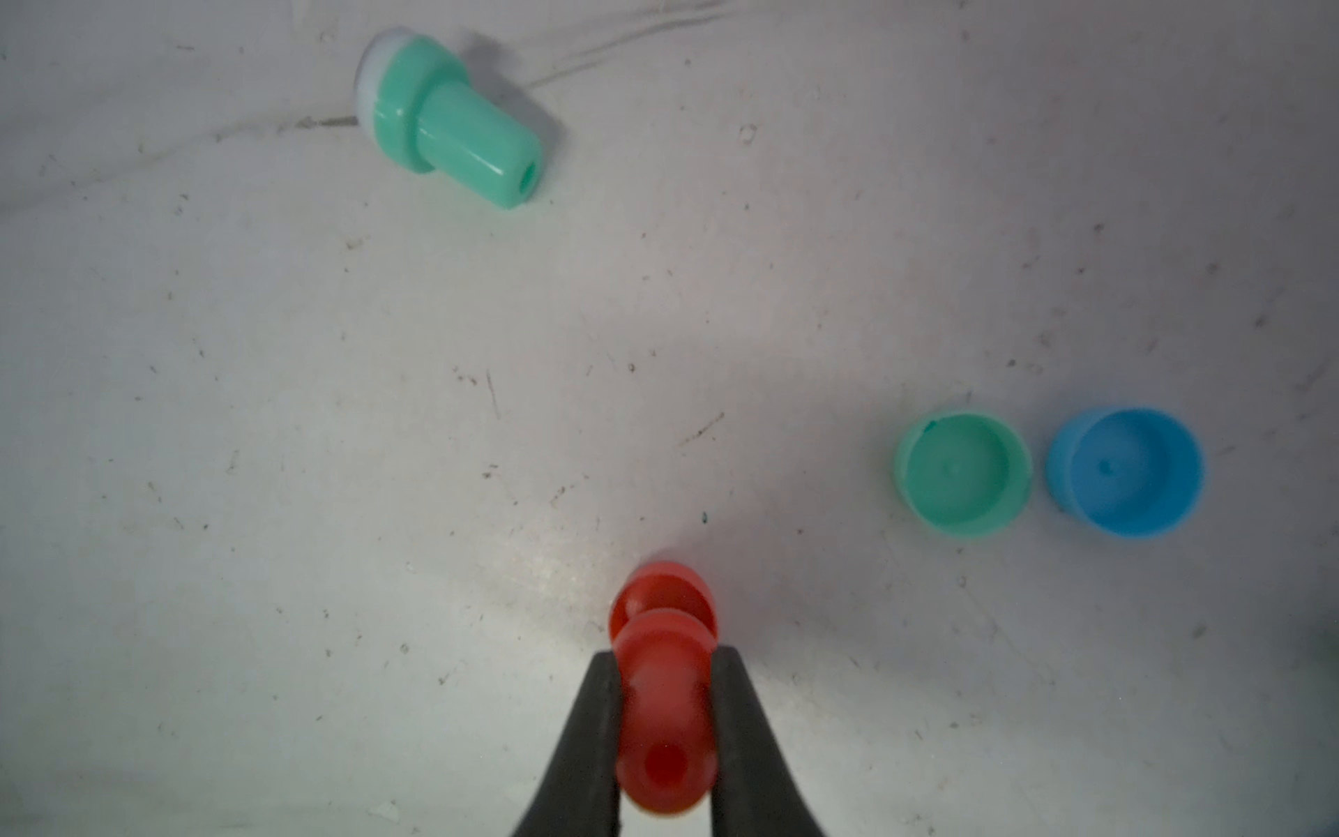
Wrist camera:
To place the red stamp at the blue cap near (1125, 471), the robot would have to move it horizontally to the right in the image.
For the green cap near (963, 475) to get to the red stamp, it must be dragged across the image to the left.
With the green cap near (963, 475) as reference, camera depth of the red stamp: closer.
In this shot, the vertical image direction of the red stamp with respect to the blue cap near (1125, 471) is down.
